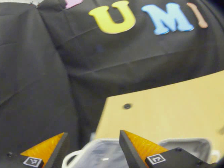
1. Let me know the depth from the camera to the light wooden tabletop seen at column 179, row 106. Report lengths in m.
0.491
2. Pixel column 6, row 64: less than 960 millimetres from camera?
Yep.
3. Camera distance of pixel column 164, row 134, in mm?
371
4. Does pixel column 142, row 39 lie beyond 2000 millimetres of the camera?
Nope.
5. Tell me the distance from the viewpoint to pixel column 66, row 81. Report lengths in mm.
1088
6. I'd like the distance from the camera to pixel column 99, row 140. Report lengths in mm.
351
